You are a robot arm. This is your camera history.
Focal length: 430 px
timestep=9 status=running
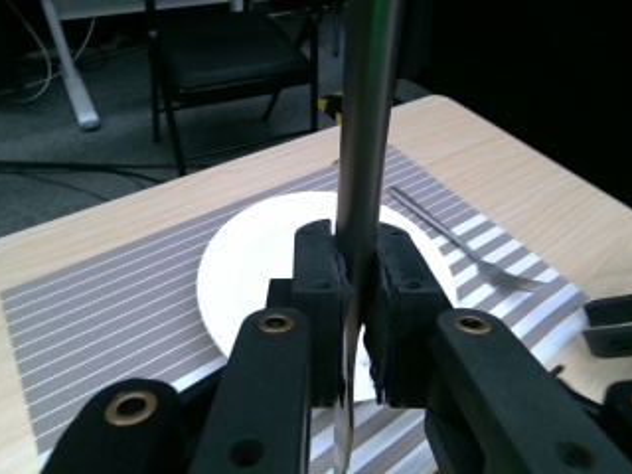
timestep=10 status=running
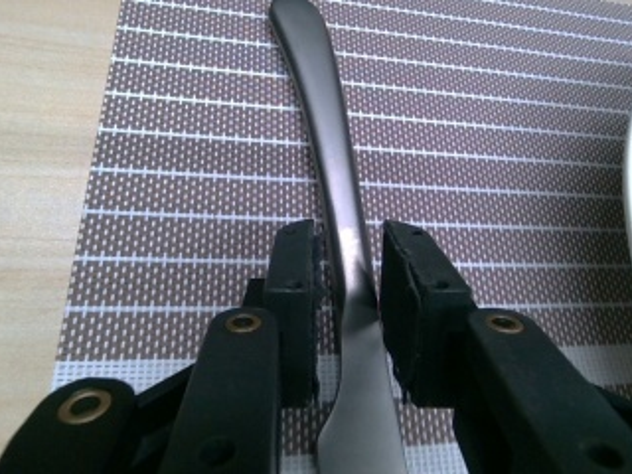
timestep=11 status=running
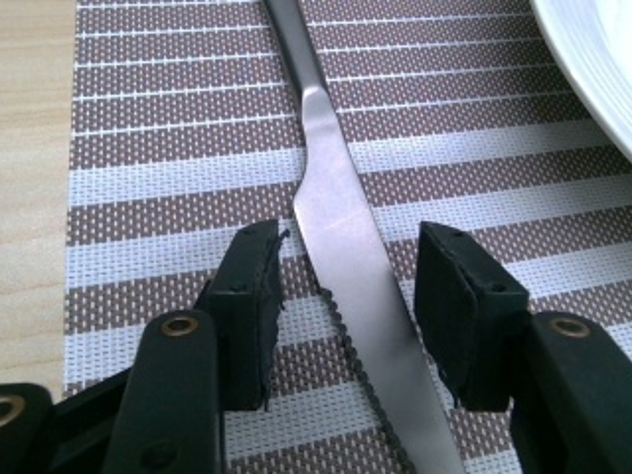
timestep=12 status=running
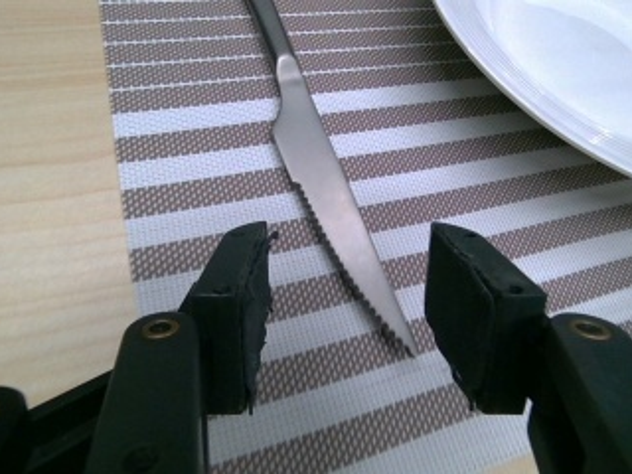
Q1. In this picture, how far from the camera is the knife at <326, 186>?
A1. Roughly 16.1 centimeters.

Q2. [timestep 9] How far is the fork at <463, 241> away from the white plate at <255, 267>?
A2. It comes to 21.5 centimeters.

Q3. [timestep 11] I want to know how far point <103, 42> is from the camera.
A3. Roughly 13.6 centimeters.

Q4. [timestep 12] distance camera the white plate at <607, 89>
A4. About 21.0 centimeters from the camera.

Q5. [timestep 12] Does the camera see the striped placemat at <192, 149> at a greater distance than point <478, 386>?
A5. yes

